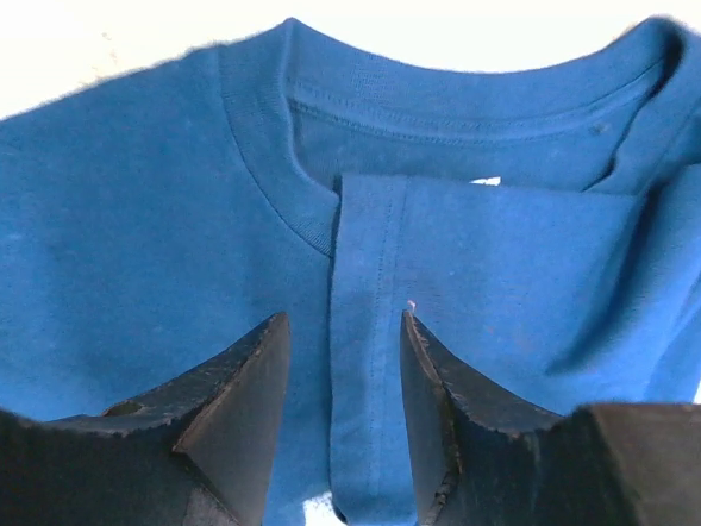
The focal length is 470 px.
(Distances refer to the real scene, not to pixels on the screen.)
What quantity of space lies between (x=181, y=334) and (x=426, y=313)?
9.5 centimetres

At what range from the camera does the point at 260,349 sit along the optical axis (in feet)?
0.362

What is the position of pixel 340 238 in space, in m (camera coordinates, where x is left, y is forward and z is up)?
(0.003, 0.173, 0.009)

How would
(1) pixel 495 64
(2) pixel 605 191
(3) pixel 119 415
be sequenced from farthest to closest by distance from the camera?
(2) pixel 605 191
(1) pixel 495 64
(3) pixel 119 415

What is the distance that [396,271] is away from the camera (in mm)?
182

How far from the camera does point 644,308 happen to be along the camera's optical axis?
0.200 meters

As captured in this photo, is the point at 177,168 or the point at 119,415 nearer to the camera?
the point at 119,415

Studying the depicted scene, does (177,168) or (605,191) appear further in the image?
(605,191)

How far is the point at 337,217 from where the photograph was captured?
0.171 metres

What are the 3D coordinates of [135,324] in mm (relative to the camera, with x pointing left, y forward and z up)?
(77, 168, -22)

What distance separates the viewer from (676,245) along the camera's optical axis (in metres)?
0.193

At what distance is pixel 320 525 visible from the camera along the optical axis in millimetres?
220

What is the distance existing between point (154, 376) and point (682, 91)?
0.754ft

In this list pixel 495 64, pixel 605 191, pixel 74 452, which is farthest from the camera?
pixel 605 191

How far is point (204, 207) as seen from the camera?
15.9 centimetres

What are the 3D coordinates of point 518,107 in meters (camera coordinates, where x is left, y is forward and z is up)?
(-0.063, 0.173, 0.058)

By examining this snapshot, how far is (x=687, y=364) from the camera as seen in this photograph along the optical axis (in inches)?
9.08

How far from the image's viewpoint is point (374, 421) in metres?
0.200

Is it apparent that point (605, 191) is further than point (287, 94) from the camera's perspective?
Yes

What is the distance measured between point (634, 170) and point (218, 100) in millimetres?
164

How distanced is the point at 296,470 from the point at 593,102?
0.192 m

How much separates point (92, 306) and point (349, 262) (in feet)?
0.299
